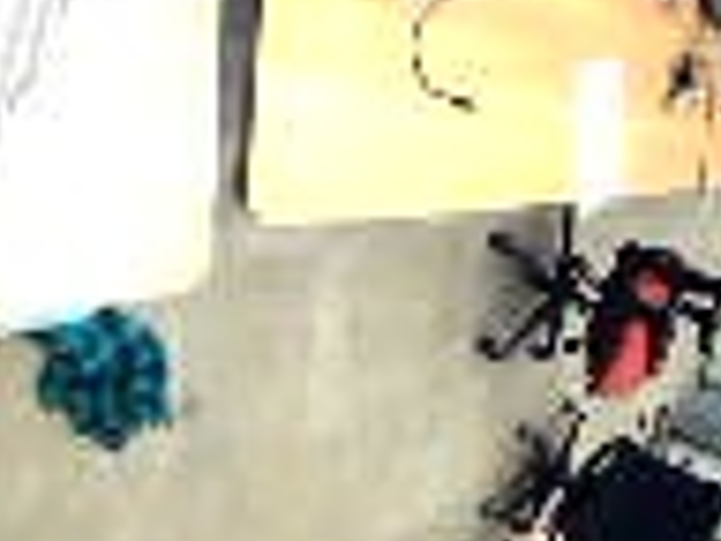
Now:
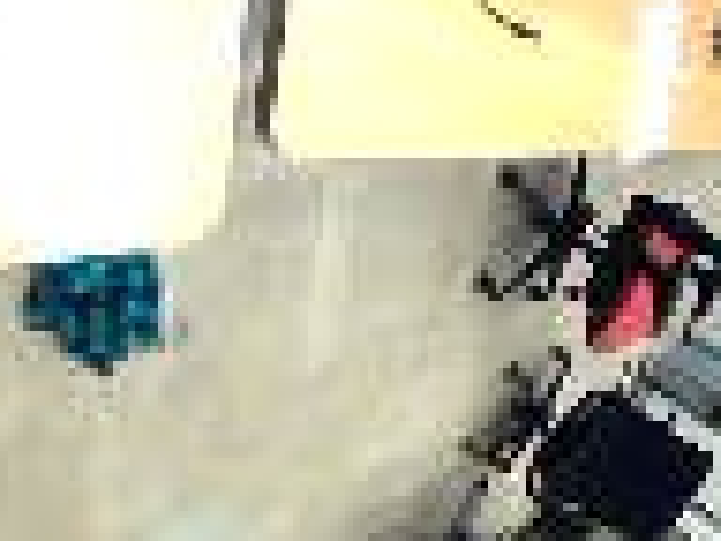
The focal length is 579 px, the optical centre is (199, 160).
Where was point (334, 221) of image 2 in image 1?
[331, 295]
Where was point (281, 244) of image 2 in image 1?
[281, 319]
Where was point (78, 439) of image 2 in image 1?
[92, 517]
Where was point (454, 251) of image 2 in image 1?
[452, 317]
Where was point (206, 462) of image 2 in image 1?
[221, 537]
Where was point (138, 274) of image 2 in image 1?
[145, 352]
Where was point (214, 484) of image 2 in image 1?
out of view
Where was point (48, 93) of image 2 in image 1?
[73, 177]
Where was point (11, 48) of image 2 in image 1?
[45, 144]
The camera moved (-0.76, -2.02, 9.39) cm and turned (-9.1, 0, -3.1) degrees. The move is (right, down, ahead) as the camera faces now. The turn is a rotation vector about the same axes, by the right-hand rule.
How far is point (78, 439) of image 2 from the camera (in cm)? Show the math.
In image 1: (92, 517)
Lens distortion: too large to triangulate
Estimated depth ~ 127.0 cm
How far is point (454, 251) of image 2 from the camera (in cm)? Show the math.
In image 1: (452, 317)
Lens distortion: too large to triangulate
Estimated depth ~ 171.4 cm
